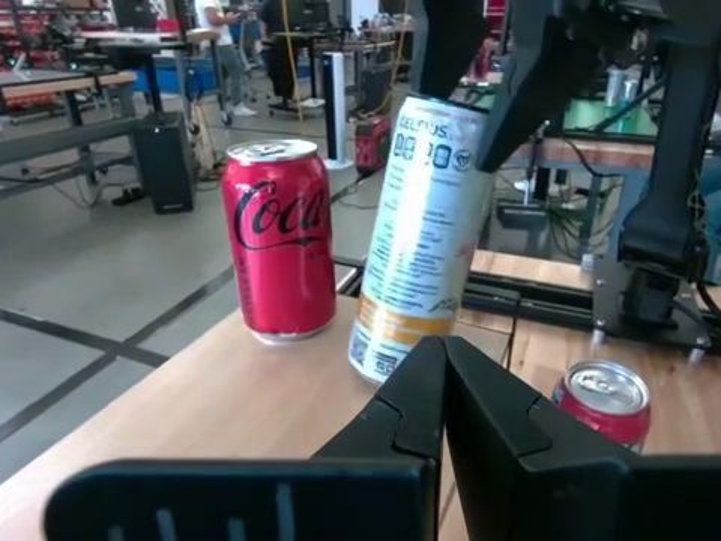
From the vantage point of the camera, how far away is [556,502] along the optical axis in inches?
1.83

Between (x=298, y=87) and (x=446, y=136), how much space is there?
540.6 centimetres

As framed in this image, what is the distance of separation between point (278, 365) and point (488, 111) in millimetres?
199

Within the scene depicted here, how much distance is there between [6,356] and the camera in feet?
6.649

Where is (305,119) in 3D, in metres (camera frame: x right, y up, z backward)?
(-0.576, 1.619, -5.294)

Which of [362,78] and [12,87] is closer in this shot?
[12,87]

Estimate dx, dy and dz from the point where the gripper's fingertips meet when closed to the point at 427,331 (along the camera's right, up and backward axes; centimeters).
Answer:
(1.8, -1.4, -16.0)

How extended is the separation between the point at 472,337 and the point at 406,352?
0.331 meters

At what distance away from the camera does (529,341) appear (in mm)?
570

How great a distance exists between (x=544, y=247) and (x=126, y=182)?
303.6 cm

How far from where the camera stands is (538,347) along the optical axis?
56.0 cm

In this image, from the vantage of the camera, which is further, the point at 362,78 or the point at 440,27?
the point at 362,78

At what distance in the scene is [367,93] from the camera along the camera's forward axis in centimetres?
483.2

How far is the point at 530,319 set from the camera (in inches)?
24.04

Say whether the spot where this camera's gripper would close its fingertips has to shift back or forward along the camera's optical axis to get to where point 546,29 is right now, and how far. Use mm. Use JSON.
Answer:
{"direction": "forward", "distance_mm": 86}

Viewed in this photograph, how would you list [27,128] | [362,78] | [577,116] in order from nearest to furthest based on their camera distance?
[577,116] < [27,128] < [362,78]

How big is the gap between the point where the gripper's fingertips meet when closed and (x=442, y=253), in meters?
0.149

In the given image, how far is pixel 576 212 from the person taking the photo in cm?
263.4

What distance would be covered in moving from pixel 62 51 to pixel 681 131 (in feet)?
13.605

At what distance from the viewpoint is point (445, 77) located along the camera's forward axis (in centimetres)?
27.3

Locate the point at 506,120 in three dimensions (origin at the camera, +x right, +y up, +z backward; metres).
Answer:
(0.068, 0.069, -0.220)

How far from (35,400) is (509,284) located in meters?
1.814

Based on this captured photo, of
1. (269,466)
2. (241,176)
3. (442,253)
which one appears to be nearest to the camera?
(269,466)

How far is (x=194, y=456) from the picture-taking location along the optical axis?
25.4cm

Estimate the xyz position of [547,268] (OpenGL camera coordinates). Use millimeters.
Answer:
(289, 3, -729)

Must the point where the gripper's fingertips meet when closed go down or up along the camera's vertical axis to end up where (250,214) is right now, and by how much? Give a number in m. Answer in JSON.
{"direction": "up", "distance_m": 0.053}

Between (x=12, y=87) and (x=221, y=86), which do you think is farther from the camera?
(x=221, y=86)
